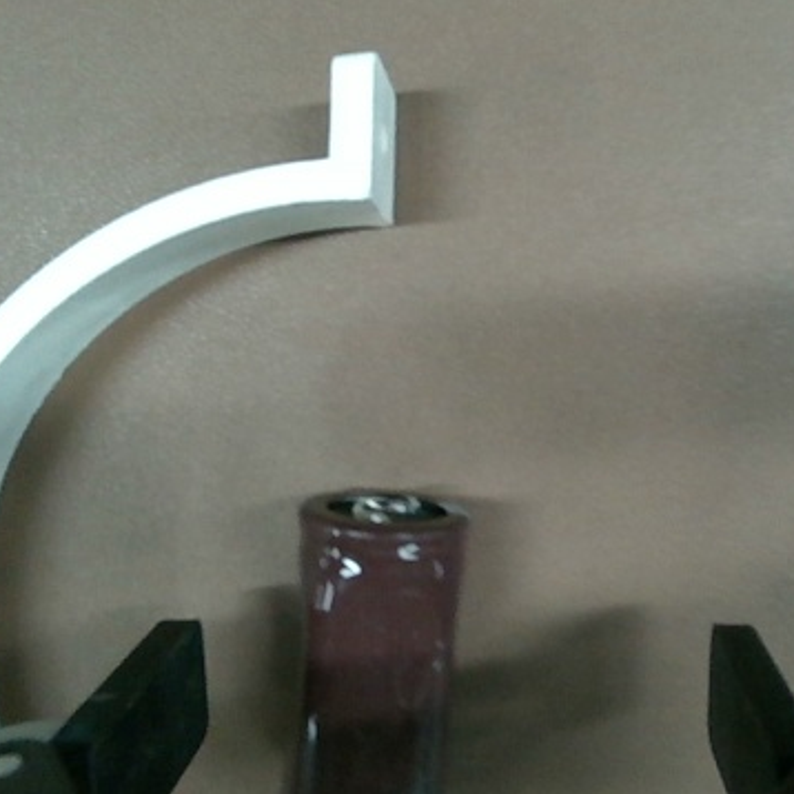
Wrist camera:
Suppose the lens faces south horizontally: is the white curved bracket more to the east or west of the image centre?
east

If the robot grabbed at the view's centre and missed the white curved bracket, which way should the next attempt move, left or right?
left

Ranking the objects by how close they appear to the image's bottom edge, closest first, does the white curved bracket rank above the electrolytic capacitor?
no

